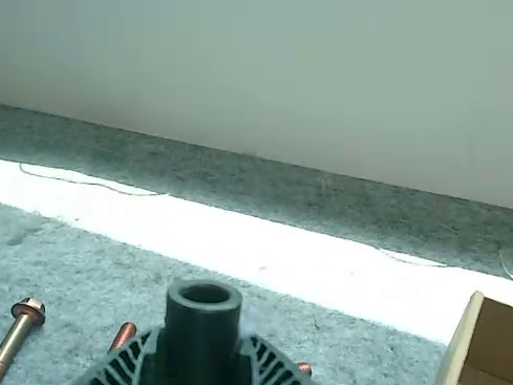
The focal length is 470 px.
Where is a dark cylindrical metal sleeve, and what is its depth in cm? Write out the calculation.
Position in the image: (199, 334)
Opposite edges: (166, 354), (230, 360)
Size in pixels = sqrt((230 - 166)**2 + (360 - 354)**2) = 64 px
True size ~ 1.6 cm
Distance = focal length * true size / size in pixels = 470 * 1.6 / 64 = 11.8 cm
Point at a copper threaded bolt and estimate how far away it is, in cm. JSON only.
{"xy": [28, 313], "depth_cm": 28.6}
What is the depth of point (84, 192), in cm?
42.9
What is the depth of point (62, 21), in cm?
50.9
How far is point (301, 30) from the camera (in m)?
0.415
